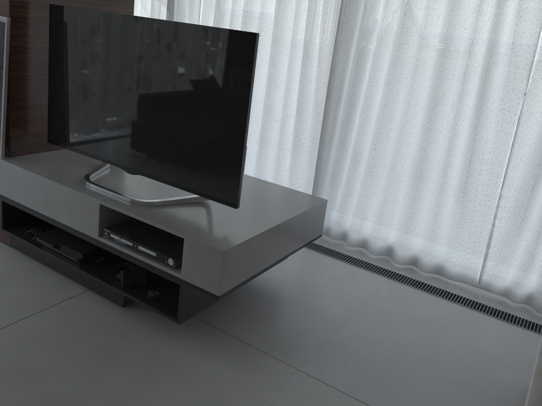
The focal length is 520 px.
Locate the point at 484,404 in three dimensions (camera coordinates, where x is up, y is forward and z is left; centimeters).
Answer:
(-78, 213, -84)

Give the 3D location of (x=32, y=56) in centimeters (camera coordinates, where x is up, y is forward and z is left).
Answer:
(74, 258, 121)

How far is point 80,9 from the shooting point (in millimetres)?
2365

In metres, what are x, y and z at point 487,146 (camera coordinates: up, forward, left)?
(0.31, 2.85, -1.18)

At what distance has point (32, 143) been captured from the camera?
2737mm

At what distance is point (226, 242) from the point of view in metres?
2.02

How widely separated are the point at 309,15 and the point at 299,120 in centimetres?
67

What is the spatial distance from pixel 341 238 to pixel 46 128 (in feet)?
6.25

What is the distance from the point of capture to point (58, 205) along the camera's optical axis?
2427 millimetres

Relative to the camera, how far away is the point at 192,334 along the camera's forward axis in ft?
7.56

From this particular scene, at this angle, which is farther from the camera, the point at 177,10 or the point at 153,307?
the point at 177,10

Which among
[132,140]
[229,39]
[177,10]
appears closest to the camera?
[229,39]

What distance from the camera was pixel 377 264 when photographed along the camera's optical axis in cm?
322

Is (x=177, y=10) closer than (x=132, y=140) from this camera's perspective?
No

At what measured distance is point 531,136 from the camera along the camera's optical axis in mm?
2723

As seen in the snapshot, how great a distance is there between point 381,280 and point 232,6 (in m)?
2.05

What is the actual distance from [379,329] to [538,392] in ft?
5.21

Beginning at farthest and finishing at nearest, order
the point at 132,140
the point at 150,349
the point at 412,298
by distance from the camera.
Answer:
the point at 412,298 > the point at 132,140 > the point at 150,349

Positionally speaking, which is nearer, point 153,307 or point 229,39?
point 229,39

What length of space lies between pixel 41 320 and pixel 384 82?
2.19m

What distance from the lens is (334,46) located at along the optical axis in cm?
314

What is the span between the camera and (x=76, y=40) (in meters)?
2.42

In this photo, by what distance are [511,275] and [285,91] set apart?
173 centimetres
